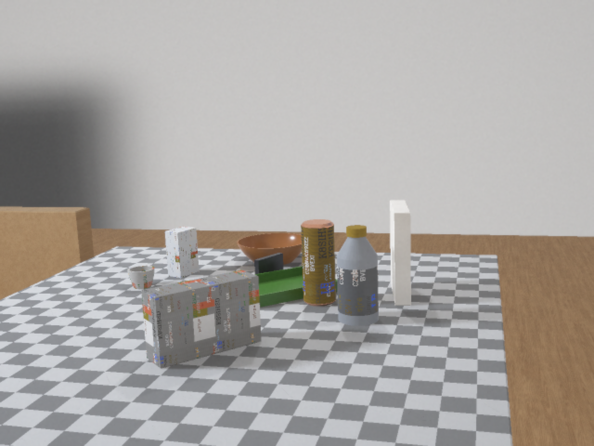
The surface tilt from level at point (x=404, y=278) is 90 degrees.
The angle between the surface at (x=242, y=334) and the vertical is 0 degrees.
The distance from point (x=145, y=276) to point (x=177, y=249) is 92 millimeters.
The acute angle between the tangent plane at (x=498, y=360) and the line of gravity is 90 degrees.
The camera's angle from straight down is 79 degrees.
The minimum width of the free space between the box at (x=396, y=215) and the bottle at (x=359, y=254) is 56 millimeters.
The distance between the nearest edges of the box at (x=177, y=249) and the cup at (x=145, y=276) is 52 millimeters.
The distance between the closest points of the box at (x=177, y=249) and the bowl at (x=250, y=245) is 86 millimeters.
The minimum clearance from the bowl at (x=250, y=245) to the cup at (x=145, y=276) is 188 millimeters.
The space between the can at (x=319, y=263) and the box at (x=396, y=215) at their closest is 94 millimeters.
